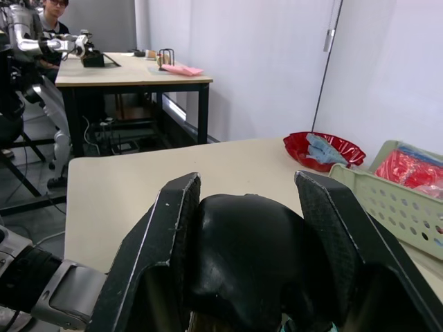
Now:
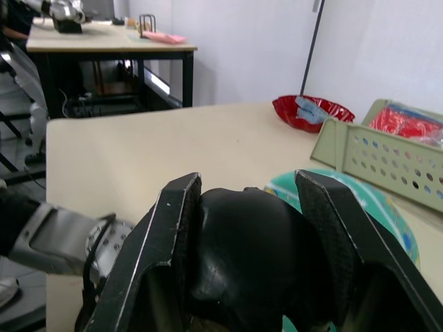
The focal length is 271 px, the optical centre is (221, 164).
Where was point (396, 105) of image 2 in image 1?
[406, 147]
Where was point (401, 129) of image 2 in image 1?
[411, 173]
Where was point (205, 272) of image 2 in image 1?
on the gripper
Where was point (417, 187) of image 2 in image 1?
[426, 238]
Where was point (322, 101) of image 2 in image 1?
[334, 138]
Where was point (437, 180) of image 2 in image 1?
out of view
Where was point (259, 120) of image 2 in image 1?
[270, 158]
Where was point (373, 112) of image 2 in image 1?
[383, 153]
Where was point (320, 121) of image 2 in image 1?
[330, 161]
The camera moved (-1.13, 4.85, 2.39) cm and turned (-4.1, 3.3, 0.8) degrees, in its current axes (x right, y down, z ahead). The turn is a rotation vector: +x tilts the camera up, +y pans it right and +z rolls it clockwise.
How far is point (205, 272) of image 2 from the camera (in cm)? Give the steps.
In image 1: it moves with the camera, so can't triangulate
Estimated depth ≈ 6.5 cm
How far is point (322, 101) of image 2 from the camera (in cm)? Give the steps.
In image 1: (334, 138)
Lens distortion: small
Without the rotation = (334, 138) rotated by (4.1, -3.3, -0.8) degrees = (317, 118)
Shift in y = 118 - 101 = 17 px
Pixels from centre = 118 - 164 = -46 px
Depth = (focal length × move down - pixels from centre × move ahead) / shift = (271 × 4.85 - (-46) × 2.39) / 17 = (1314.35 - (-109.94)) / 17 = 1424.29 / 17 = 83.8 cm
